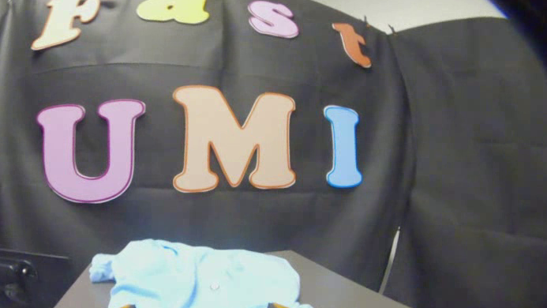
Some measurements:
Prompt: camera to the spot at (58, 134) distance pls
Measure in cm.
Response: 47.9 centimeters.

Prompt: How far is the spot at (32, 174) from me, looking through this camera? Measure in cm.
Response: 44.4 centimeters.

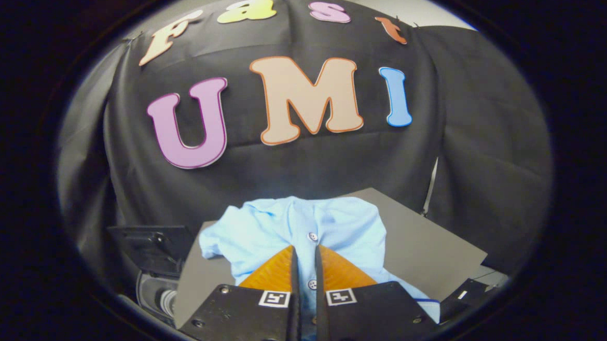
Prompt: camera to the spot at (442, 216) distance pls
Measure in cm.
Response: 72.4 centimeters.

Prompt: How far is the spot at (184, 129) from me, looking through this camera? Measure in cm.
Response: 41.2 centimeters.

